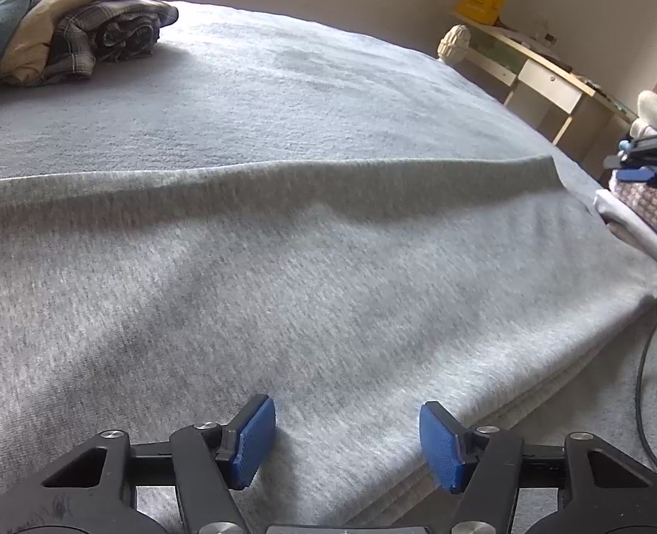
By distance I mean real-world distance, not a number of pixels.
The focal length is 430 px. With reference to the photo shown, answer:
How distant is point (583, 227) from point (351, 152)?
0.840 feet

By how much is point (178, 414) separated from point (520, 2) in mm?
2159

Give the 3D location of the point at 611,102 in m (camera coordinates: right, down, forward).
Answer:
(0.976, -0.609, 1.194)

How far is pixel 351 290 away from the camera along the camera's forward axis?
213 mm

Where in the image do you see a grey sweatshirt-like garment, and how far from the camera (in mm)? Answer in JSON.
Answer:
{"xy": [289, 275], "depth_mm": 207}

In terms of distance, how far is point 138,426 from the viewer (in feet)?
0.437

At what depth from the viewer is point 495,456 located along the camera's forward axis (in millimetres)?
82

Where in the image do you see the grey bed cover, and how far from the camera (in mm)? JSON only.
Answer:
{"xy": [289, 92], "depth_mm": 439}

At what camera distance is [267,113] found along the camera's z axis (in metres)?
0.375

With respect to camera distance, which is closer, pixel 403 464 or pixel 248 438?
pixel 248 438

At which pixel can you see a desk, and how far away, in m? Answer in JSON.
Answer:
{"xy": [533, 71], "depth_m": 1.327}

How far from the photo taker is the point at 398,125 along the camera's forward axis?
1.546 ft

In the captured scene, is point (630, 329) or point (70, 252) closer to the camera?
point (70, 252)

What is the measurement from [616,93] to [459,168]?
1.651 metres

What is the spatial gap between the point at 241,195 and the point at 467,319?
0.469ft

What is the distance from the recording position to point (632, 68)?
1314mm

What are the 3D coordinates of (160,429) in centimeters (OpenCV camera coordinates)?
(-6.0, 5.6, 13.5)

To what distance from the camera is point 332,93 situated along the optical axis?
488 mm

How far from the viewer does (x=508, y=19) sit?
1629mm
